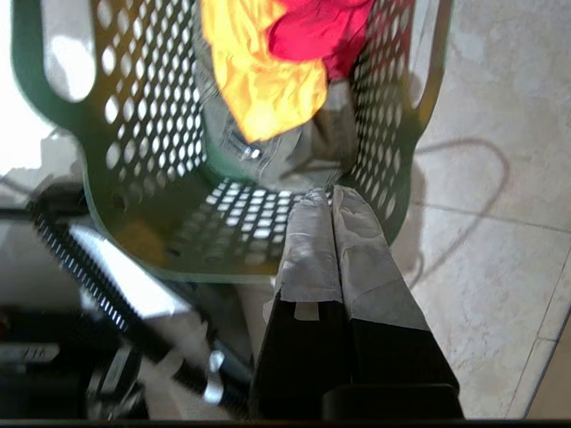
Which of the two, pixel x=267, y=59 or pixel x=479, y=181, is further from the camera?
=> pixel x=479, y=181
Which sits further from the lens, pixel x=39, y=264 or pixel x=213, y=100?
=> pixel x=213, y=100
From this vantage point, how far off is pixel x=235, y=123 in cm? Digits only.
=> 56.1
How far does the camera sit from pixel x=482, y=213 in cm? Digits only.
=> 63.2
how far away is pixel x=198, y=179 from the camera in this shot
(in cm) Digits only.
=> 56.0
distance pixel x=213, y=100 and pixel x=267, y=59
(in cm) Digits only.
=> 12.2
